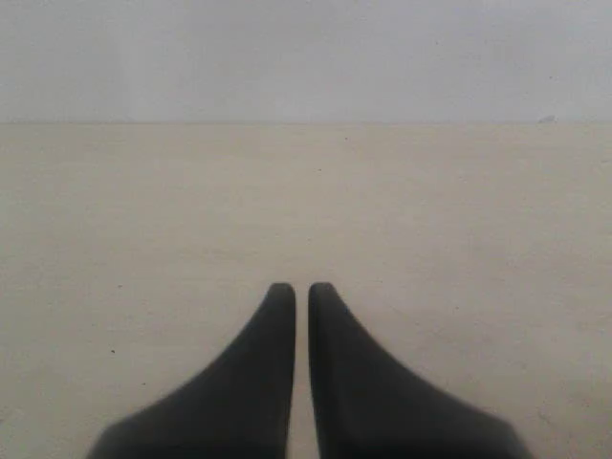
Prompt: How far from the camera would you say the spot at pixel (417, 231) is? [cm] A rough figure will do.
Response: 45 cm

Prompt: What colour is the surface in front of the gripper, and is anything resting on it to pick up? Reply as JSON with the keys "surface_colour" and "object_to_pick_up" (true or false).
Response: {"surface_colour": "beige", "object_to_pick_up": false}

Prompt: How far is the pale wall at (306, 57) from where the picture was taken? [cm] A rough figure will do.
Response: 64 cm

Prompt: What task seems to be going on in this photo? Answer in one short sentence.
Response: No clear task is under way; the gripper is just held over an empty surface.

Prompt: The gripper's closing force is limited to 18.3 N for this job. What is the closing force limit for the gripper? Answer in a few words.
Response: 18.3 N

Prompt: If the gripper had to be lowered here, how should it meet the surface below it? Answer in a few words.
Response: Slowly and gently, without scraping

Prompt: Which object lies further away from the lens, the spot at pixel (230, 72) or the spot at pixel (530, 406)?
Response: the spot at pixel (230, 72)

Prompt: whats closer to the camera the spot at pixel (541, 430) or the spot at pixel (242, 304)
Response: the spot at pixel (541, 430)

